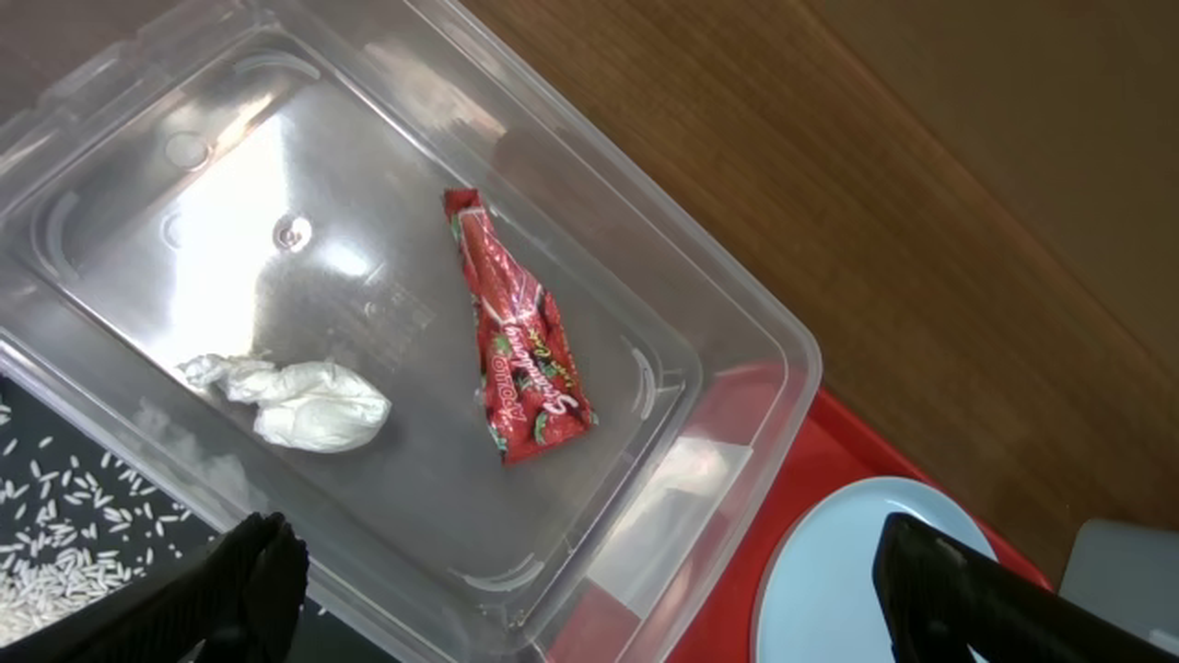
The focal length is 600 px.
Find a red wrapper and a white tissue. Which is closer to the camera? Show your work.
Red wrapper: at (535, 396), depth ≈ 29.6 cm
White tissue: at (321, 407), depth ≈ 24.7 cm
Depths: 24.7 < 29.6
Answer: white tissue
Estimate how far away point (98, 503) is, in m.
0.244
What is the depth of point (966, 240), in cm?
43.6
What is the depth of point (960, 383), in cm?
41.1
